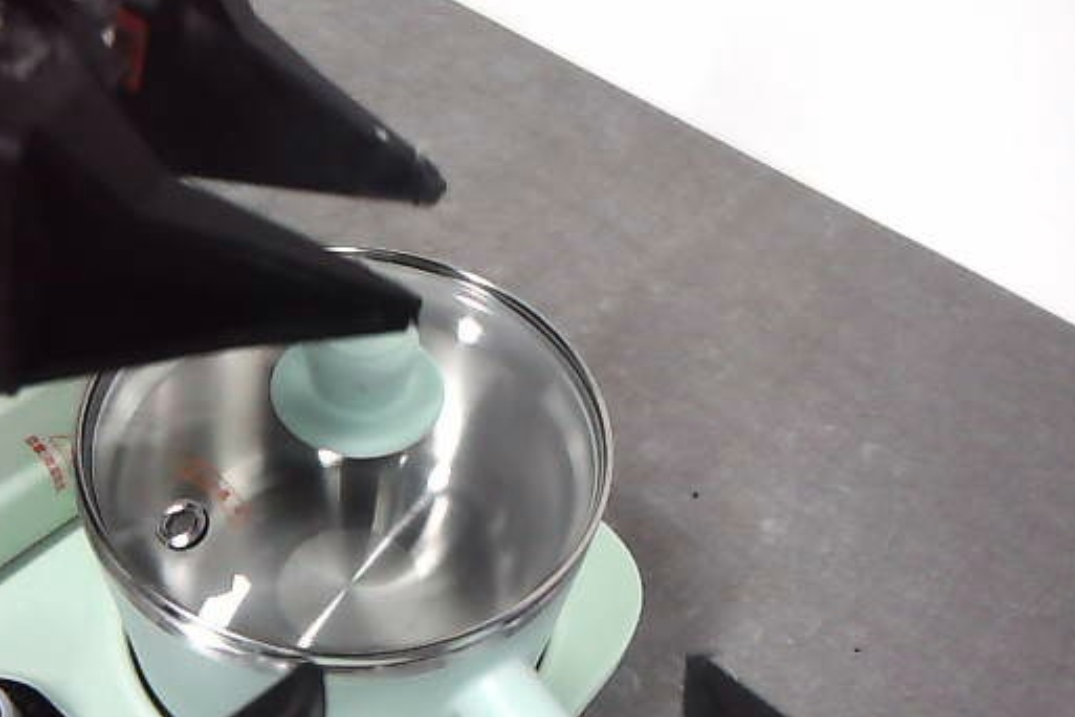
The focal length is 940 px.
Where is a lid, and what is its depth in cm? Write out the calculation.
Pixel: (195, 497)
Opposite edges: (126, 592), (576, 359)
Apparent size = sqrt((576 - 126)^2 + (592 - 359)^2) = 507 px
Real size ≈ 15.5 cm
Distance = focal length * real size / apparent size = 940 * 15.5 / 507 = 28.7 cm
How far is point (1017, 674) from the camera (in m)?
0.435
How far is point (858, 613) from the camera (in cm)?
44.5
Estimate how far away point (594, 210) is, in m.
0.611
